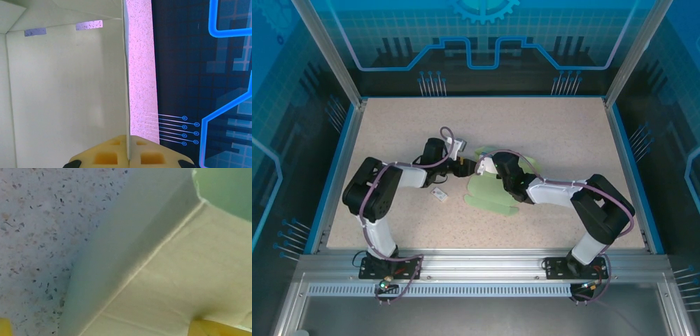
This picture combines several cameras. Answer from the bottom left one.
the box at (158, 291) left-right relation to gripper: Right.
